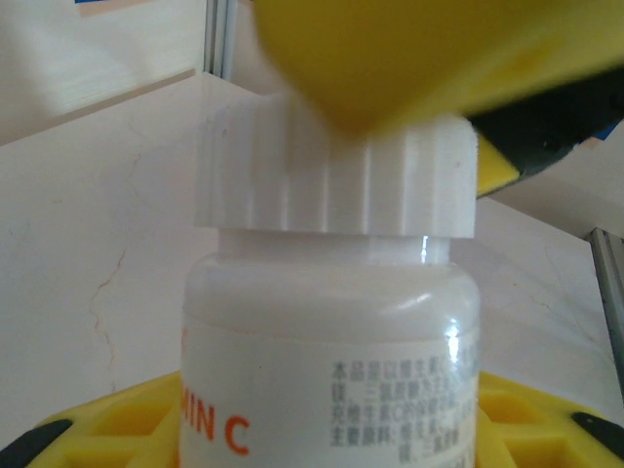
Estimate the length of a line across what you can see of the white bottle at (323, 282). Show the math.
Real span ≈ 4.4 cm
Edge pixels: (188, 281), (475, 285)
Apparent span = √((475 - 188)² + (285 - 281)²) = 287 px
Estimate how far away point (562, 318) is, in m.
0.44
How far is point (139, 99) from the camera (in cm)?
57.1
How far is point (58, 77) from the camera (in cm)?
47.1
